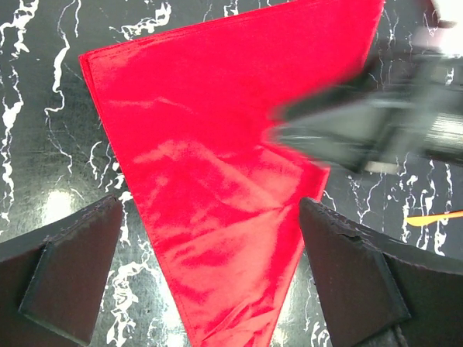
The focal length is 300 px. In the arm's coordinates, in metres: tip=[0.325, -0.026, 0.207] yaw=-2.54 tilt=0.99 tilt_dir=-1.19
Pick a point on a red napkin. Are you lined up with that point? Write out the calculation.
Red napkin: pixel (186, 97)
Spot straight below the gripper: (157, 195)
Error right in the picture ≈ 0.029 m
Error up in the picture ≈ 0.113 m
Picture right, in the arm's axes = (cos(yaw), sin(yaw)) = (cos(-2.54), sin(-2.54)) = (-0.824, -0.566)
Picture up, in the arm's axes = (-sin(yaw), cos(yaw)) = (0.566, -0.824)
Move = error right * picture right + error up * picture up = 0.029 * (-0.824, -0.566) + 0.113 * (0.566, -0.824) = (0.040, -0.110) m
New position = tip + move = (0.325, -0.026) + (0.040, -0.110) = (0.365, -0.136) m
Distance to move = sqrt(0.040^2 + (-0.110)^2) = 0.117 m
Lined up (within 0.02 m)? 0.117 >= 0.02, so no
